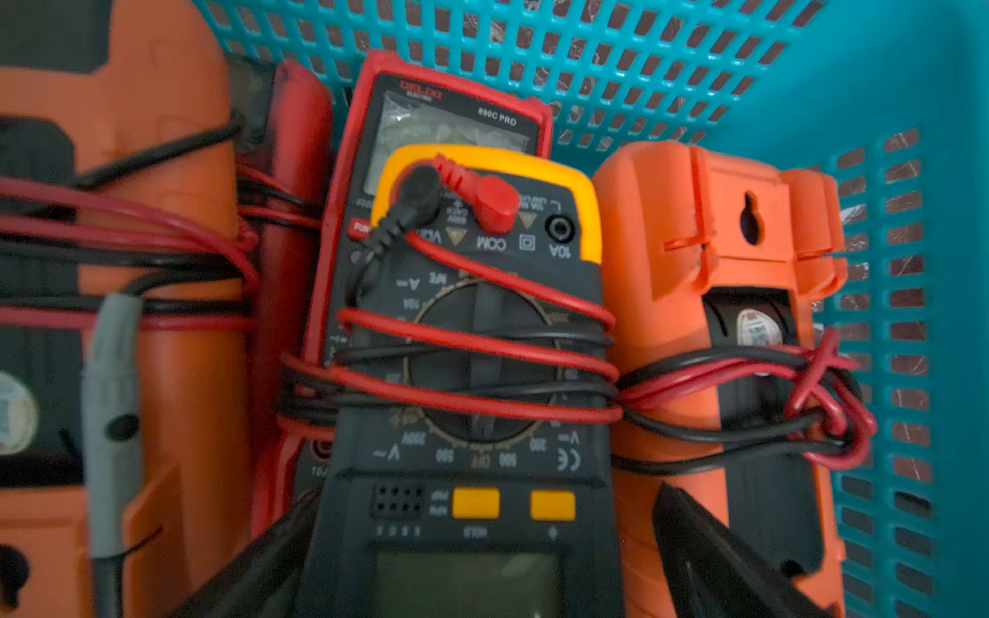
Lining up with the multimeter near (x=471, y=375) — what's the left/right and up/down move for the gripper? Answer in m. Format: JSON Count right and down as positive.

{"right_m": -0.005, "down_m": -0.039}

